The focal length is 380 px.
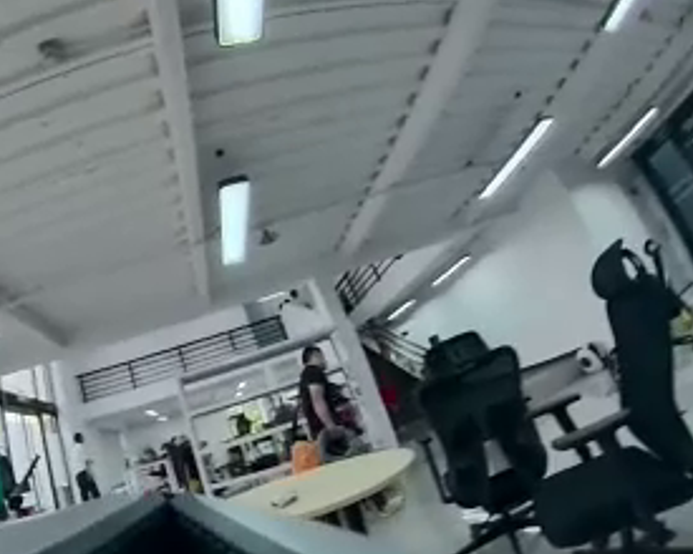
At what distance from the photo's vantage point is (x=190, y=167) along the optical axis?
2.261m

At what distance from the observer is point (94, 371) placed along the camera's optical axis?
505.9cm

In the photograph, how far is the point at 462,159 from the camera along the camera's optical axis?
4526 mm

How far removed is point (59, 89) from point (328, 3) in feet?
5.019

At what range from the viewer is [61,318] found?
342.0 cm

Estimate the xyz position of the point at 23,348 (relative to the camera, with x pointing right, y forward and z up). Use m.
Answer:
(-3.907, 3.494, -0.882)

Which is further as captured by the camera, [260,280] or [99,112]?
[260,280]

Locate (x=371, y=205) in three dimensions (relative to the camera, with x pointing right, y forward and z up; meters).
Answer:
(0.285, 4.352, 0.771)

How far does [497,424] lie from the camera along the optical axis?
182.4 centimetres

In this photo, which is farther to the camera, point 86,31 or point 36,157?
point 36,157

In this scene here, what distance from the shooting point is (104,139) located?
190.5 cm

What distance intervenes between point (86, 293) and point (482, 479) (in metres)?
3.682

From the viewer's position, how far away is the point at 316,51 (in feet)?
7.363

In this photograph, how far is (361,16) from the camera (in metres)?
2.172

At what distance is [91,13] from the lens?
1.274m

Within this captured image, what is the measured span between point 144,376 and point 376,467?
5.033m

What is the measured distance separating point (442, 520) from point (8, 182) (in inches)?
138.98

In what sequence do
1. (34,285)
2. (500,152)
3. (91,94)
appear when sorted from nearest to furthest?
(91,94) → (34,285) → (500,152)

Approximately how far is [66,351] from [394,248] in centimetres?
454.3

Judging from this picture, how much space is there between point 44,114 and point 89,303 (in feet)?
8.550

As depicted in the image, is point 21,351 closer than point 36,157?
No

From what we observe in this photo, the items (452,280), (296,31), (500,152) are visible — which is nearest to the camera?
(296,31)

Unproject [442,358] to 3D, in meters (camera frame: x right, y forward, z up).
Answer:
(0.457, 1.885, -0.372)
